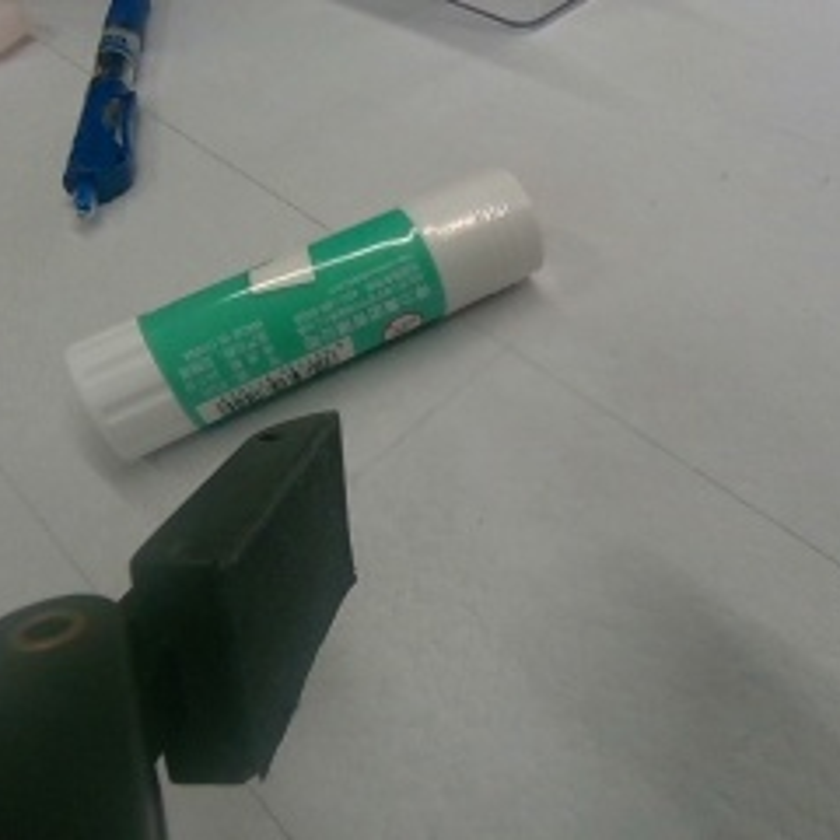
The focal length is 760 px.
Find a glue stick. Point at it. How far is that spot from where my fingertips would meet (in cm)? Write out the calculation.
Where the fingertips would meet: pixel (594, 463), depth ~ 11.2 cm
Glue stick: pixel (306, 309), depth ~ 14.9 cm
Ahead = object depth - fingertip depth = 14.9 - 11.2 = 3.7 cm
Right of the fingertips ~ -5.4 cm
Down from the fingertips ~ -2.8 cm
Distance = sqrt(ahead**2 + right**2 + down**2) = sqrt(3.7**2 + (-5.4)**2 + (-2.8)**2) = 7.1 cm
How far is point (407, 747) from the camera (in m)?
0.121
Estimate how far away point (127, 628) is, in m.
0.062
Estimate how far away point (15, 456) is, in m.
0.159
